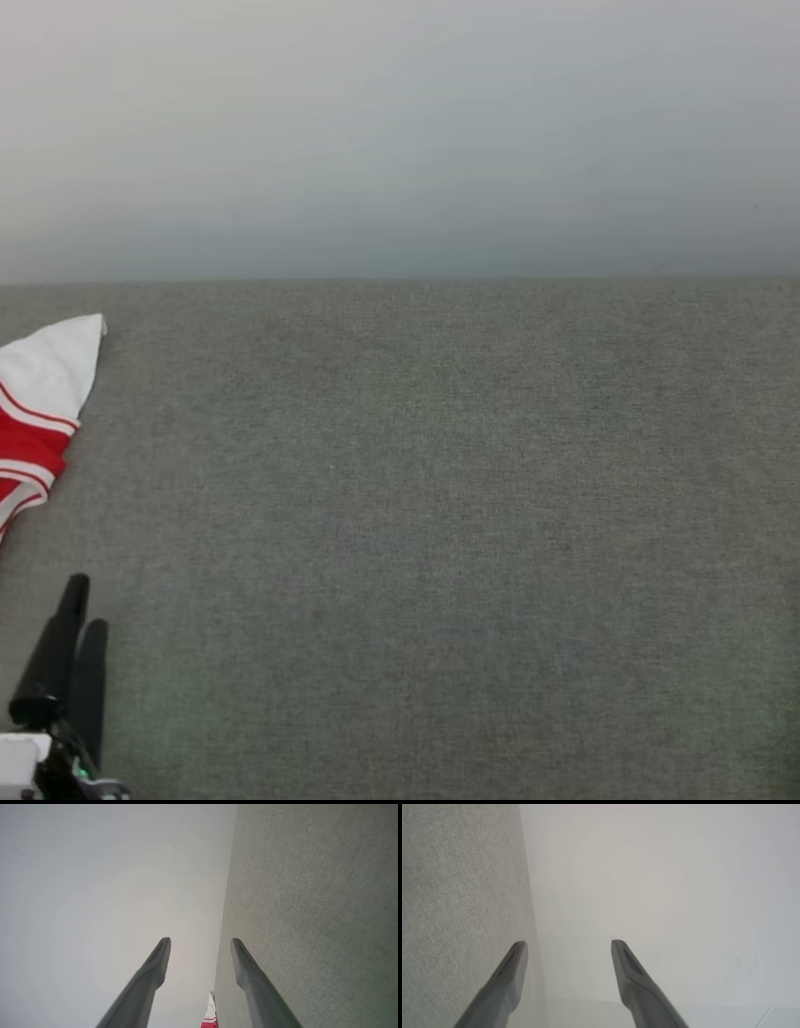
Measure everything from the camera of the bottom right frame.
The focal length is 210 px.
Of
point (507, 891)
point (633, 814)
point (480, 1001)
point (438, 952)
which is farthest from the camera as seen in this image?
point (633, 814)

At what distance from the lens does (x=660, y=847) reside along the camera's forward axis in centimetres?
47.9

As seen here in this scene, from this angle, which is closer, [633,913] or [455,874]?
[455,874]

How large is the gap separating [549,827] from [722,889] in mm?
426

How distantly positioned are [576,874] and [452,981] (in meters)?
0.406

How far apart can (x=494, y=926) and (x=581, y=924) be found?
415 millimetres

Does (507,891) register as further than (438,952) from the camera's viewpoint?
Yes

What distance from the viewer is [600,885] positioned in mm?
532

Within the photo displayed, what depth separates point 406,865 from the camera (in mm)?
102

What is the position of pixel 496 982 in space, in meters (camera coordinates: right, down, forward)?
(-0.043, 0.027, 0.083)

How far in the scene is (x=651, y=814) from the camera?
1.430 feet

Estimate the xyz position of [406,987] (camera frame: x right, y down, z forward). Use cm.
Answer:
(-10.9, 4.1, 10.4)

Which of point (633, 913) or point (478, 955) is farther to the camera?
point (633, 913)

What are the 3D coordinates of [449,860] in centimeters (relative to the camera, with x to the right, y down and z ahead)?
(-10.6, -3.9, 13.4)

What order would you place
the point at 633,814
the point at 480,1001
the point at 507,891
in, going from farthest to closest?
1. the point at 633,814
2. the point at 507,891
3. the point at 480,1001

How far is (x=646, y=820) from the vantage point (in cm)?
44.3

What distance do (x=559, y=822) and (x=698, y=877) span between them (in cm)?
34.0

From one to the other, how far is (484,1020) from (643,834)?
462 mm

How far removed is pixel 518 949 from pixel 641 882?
0.459m

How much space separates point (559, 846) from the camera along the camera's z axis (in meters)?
0.473

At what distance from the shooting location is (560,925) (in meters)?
0.604

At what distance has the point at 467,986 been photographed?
0.508 feet

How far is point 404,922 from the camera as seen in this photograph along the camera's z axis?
0.102 metres
